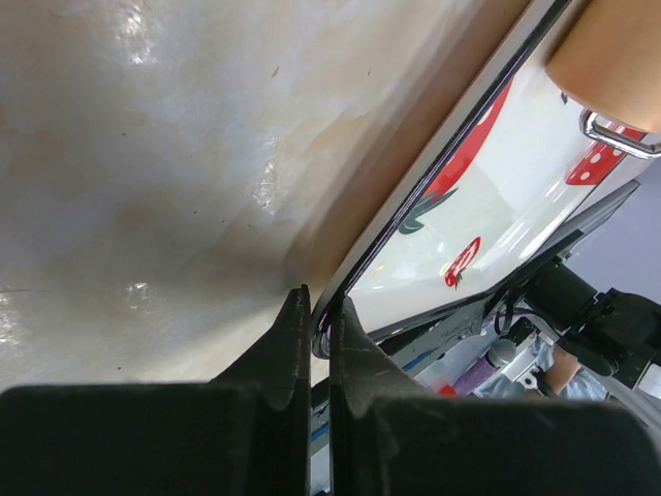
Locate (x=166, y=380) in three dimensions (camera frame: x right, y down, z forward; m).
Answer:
(-0.051, 0.041, 0.136)

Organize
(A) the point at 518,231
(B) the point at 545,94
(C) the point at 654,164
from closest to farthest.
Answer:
(B) the point at 545,94, (A) the point at 518,231, (C) the point at 654,164

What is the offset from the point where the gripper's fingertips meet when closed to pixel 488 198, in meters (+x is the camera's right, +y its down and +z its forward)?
(0.081, -0.043, 0.072)

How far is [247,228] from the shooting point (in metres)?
0.110

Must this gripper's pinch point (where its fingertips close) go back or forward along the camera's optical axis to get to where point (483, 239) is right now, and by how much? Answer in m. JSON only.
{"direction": "forward", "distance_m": 0.123}

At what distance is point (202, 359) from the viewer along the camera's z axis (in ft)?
0.469

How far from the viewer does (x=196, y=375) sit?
0.485 feet

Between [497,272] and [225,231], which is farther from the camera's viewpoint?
[497,272]

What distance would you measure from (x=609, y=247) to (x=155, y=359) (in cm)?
82.8

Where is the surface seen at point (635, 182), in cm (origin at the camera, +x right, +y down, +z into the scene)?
(47.2, -10.2, 69.6)

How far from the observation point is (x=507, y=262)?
1.277 feet

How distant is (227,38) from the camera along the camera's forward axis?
0.071 m

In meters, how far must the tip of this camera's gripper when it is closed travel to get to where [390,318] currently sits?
0.117

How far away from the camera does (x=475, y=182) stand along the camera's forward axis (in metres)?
0.192

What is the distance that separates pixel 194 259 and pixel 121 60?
52mm

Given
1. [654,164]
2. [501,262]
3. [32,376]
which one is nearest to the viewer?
[32,376]

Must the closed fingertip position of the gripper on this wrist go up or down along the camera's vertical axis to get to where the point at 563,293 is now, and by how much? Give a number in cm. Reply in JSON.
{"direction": "down", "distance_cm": 3.1}

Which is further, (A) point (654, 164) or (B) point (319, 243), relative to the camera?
(A) point (654, 164)

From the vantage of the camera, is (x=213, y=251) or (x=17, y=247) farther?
(x=213, y=251)

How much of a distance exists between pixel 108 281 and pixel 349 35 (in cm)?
7.0

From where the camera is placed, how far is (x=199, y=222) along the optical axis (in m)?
0.097

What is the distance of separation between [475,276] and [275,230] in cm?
25.1

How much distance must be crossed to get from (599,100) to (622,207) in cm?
70.0

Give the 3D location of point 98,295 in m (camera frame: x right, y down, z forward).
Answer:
(-0.048, 0.010, 0.091)

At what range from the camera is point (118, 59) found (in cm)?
6.1

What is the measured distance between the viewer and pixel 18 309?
80mm

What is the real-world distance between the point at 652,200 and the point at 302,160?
77.9 cm
